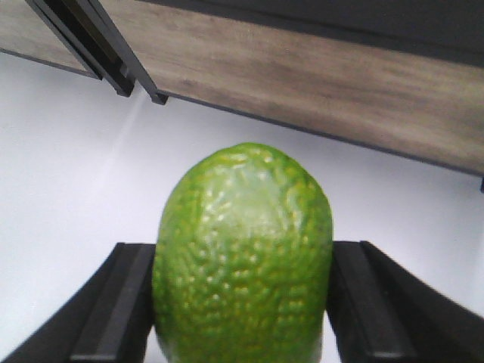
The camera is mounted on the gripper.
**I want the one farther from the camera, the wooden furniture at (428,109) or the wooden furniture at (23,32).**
The wooden furniture at (23,32) sits farther back.

